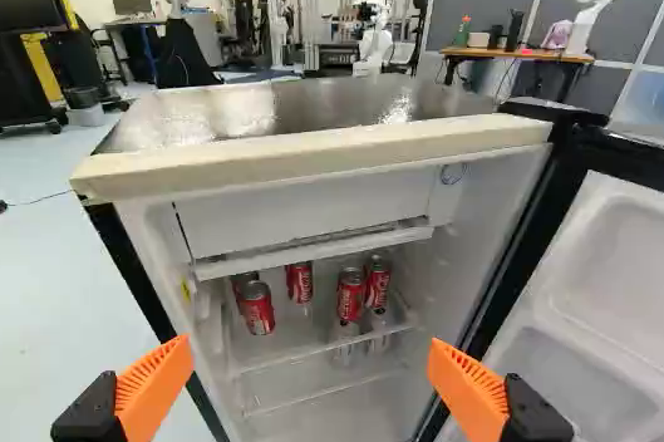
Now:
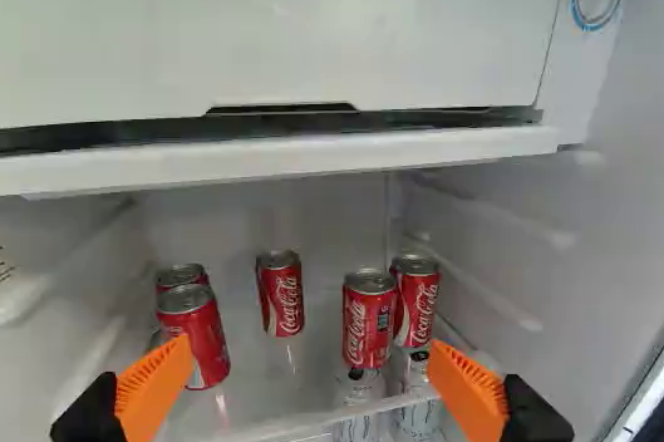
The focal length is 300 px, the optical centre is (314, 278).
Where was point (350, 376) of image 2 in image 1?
[341, 324]
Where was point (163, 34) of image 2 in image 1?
[280, 220]
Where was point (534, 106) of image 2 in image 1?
[425, 214]
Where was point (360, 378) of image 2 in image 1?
[346, 325]
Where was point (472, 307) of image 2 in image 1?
[409, 284]
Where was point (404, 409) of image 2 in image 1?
[371, 340]
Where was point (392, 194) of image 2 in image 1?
hidden
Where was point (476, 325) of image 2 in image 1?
[410, 295]
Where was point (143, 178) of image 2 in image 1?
[268, 264]
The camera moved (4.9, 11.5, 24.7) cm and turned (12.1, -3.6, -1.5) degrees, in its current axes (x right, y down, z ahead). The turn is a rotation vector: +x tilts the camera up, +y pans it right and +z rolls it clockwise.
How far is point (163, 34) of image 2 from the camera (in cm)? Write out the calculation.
Same point in image 1: (280, 220)
Lens distortion: small
With the camera's turn undone = (280, 220) rotated by (-12.1, 3.6, 1.5) degrees = (300, 284)
Shift in y = 284 - 34 = 250 px
Pixels from centre = 284 - 278 = 6 px
Depth = (focal length · move down - pixels from centre · move ahead) / shift = (300 · 11.5 - 6 · 24.7) / 250 = (3450 - 148.2) / 250 = 3301.8 / 250 = 13.2 cm
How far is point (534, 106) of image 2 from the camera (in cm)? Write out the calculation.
Same point in image 1: (425, 214)
Lens distortion: small
With the camera's turn undone = (425, 214) rotated by (-12.1, 3.6, 1.5) degrees = (445, 281)
Shift in y = 281 - 106 = 175 px
Pixels from centre = 281 - 278 = 3 px
Depth = (focal length · move down - pixels from centre · move ahead) / shift = (300 · 11.5 - 3 · 24.7) / 175 = (3450 - 74.1) / 175 = 3375.9 / 175 = 19.3 cm
